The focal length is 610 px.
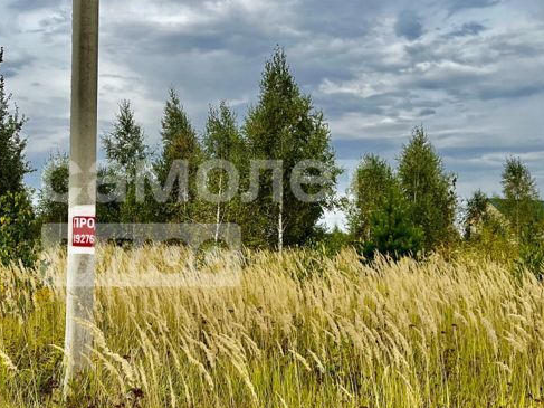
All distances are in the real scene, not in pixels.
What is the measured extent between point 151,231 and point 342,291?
19.0 meters

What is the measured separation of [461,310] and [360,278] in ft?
5.95

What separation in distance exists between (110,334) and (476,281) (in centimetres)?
514

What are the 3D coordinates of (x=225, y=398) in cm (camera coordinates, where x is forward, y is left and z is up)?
(443, 35, -142)

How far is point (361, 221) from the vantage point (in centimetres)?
2880

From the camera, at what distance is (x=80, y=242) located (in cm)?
435

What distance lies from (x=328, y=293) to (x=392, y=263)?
4559 mm

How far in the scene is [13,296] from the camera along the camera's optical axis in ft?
23.1

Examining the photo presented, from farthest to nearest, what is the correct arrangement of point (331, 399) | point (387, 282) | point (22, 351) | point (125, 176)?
point (125, 176), point (387, 282), point (22, 351), point (331, 399)

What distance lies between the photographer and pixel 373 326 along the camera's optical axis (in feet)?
20.2

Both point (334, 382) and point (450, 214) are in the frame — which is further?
point (450, 214)

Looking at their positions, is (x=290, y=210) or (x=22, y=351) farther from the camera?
(x=290, y=210)

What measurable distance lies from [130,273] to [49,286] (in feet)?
7.11

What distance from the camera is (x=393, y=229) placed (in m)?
13.7

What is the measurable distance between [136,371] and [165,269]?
6.63 meters

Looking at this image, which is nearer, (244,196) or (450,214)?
(244,196)

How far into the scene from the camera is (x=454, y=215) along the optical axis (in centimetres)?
3165

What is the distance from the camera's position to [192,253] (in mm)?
12437

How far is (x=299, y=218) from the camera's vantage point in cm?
2087

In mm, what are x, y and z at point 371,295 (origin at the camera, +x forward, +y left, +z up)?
(6852, -1066, -1006)

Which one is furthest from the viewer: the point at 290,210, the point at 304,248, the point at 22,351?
the point at 290,210

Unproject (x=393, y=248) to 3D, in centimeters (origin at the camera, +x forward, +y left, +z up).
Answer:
(1364, -258, -98)

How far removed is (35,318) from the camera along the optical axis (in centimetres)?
631
